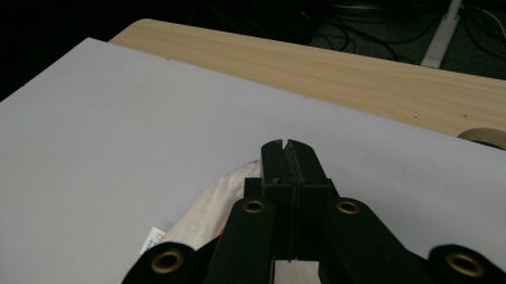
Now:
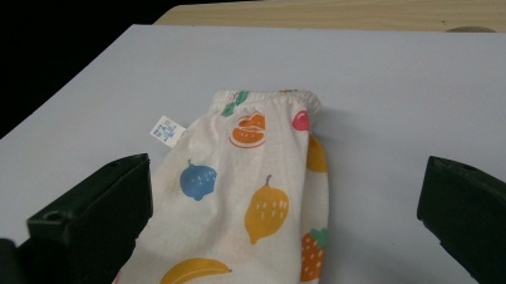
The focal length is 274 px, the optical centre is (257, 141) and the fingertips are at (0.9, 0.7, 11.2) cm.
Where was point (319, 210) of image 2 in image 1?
out of view
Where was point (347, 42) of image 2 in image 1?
[367, 131]
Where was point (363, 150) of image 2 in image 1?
out of view
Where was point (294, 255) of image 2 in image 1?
out of view
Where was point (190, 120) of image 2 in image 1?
[172, 218]
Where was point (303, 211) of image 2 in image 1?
out of view
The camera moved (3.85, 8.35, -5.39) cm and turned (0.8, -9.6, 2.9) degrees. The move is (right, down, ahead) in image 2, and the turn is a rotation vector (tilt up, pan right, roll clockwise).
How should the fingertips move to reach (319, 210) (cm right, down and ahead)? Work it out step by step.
Match in image 1: out of view, so can't triangulate
Estimated depth ≈ 15.5 cm
Right of the camera = (x − centre x) × depth / focal length = (319 − 257) × 15.5 / 274 = 3.5 cm
Down from the camera = (y − centre y) × depth / focal length = (210 − 141) × 15.5 / 274 = 3.9 cm
From the fingertips = (right, down, depth) − fingertips = (3.5, 3.9, 15.5) − (0.9, 0.7, 11.2) = (2.6, 3.2, 4.3) cm
Between the fingers? no
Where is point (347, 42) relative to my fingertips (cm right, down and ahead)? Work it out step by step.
Match in image 1: (367, 131)
Lens distortion: small
With the camera's turn undone = (367, 131) rotated by (-0.8, 9.6, -2.9) degrees = (424, 127)
Disparity in y = 127 − 42 = 85 px
Pixels from centre = 127 − 141 = -14 px
Depth = (focal length × move down − pixels from centre × move ahead) / disparity = (274 × 8.35 − (-14) × (-5.39)) / 85 = (2287.9 − 75.46) / 85 = 2212.44 / 85 = 26.0 cm
Right of the camera = (x − centre x) × depth / focal length = (347 − 257) × 26.0 / 274 = 8.5 cm
Down from the camera = (y − centre y) × depth / focal length = (42 − 141) × 26.0 / 274 = -9.4 cm
From the fingertips = (right, down, depth) − fingertips = (8.5, -9.4, 26.0) − (0.9, 0.7, 11.2) = (7.6, -10.1, 14.8) cm
Between the fingers? no
